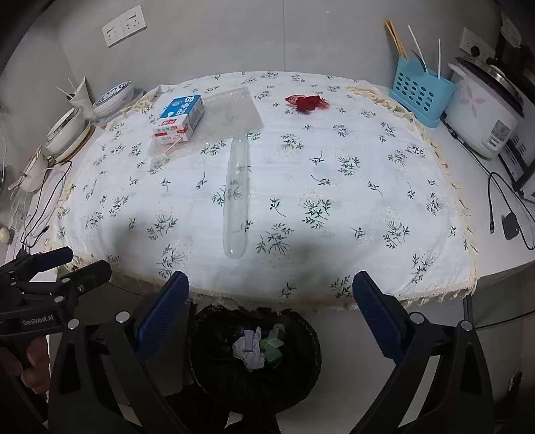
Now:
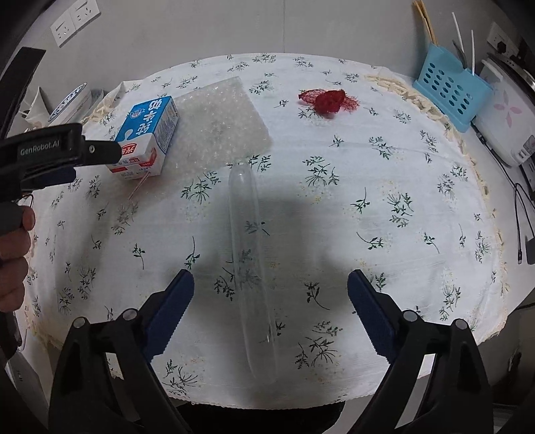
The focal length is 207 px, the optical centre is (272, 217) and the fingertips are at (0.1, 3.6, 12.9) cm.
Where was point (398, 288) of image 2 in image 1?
[341, 212]
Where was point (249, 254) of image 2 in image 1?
[237, 181]
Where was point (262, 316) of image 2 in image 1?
[239, 216]
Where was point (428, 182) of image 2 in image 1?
[378, 153]
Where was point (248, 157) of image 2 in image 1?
[246, 133]
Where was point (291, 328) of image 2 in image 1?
[257, 225]
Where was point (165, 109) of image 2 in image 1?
[196, 102]
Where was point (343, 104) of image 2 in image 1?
[318, 105]
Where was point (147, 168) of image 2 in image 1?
[181, 134]
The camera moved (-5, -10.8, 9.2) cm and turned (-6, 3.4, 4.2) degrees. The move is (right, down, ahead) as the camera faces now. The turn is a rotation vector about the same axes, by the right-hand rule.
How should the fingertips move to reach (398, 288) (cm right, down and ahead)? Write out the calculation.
In image 1: (341, 212)
Lens distortion: too large to triangulate
Depth ≈ 16.3 cm
Right of the camera ≈ 12.0 cm
Down from the camera ≈ 6.8 cm
Offset = (right, down, depth) - fingertips = (12.0, 6.8, 16.3) - (0.1, 3.6, 12.9) = (11.9, 3.2, 3.4) cm
Would the fingertips close on that exact spot? no
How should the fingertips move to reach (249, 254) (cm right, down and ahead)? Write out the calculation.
In image 1: (237, 181)
Lens distortion: small
Corrected for the turn = (237, 181) rotated by (6, -3.4, -4.2) degrees = (220, 161)
Parallax in y = 161 - 254 = -93 px
Pixels from centre = 161 - 217 = -56 px
Depth = (focal length · move down - pixels from centre · move ahead) / parallax = (207 · (-10.8) - (-56) · 9.2) / (-93) = (-2235.6 - (-515.2)) / (-93) = -1720.4 / (-93) = 18.5 cm
Right of the camera = (x - centre x) · depth / focal length = (249 - 272) · 18.5 / 207 = -2.1 cm
Down from the camera = (y - centre y) · depth / focal length = (254 - 217) · 18.5 / 207 = 3.3 cm
Offset = (right, down, depth) - fingertips = (-2.1, 3.3, 18.5) - (0.1, 3.6, 12.9) = (-2.2, -0.3, 5.6) cm
Would the fingertips close on that exact spot? no
